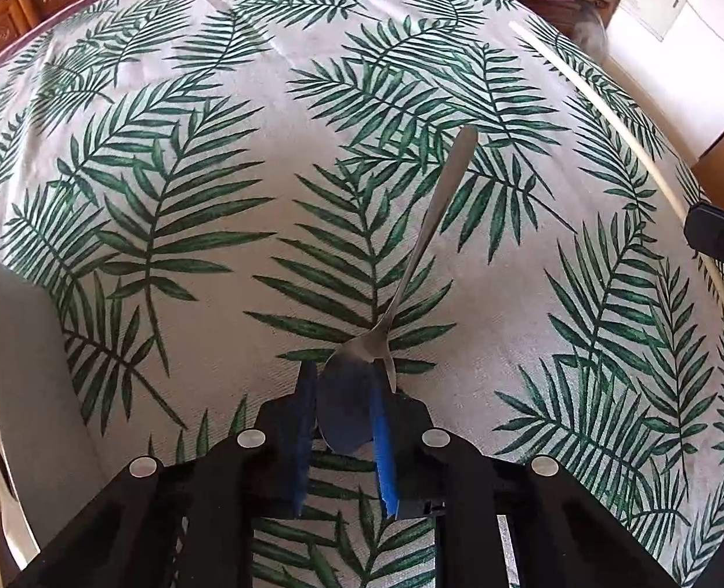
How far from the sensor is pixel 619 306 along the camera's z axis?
0.154m

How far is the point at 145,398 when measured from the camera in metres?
0.120

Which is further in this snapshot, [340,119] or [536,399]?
[340,119]

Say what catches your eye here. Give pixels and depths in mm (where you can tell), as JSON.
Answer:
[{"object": "tablecloth", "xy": [205, 120], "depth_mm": 168}, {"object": "spoon", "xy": [428, 228]}, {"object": "grey fabric pouch", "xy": [25, 352]}]

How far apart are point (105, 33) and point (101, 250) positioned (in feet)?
0.885

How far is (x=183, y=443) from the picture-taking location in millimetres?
116

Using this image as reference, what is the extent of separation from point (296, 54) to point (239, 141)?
0.088 metres

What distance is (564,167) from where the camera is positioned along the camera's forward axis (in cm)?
18.1

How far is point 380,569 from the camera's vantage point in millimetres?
107

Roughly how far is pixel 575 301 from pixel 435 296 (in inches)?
2.89

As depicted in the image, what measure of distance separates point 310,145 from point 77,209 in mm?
133

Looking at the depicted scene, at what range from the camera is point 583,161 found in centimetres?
18.6

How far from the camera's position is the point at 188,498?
62 mm

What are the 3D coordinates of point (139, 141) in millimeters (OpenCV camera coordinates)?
(-126, -86, 161)

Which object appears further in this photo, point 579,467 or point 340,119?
point 340,119

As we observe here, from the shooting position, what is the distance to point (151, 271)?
0.137 metres

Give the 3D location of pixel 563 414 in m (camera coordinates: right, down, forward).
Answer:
(0.089, 0.053, 0.133)

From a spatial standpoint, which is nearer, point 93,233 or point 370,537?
point 370,537
